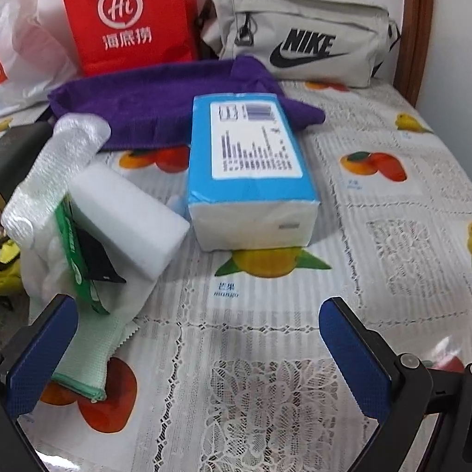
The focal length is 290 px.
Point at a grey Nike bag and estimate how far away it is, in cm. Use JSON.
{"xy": [307, 35], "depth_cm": 38.3}
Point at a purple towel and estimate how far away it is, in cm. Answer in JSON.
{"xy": [144, 104], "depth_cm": 41.1}
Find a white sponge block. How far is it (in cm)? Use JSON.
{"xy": [121, 215], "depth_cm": 17.3}
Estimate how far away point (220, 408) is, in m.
0.142
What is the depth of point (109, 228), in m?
0.180
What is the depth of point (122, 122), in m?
0.308
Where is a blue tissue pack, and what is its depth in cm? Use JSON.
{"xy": [252, 196], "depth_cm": 18.2}
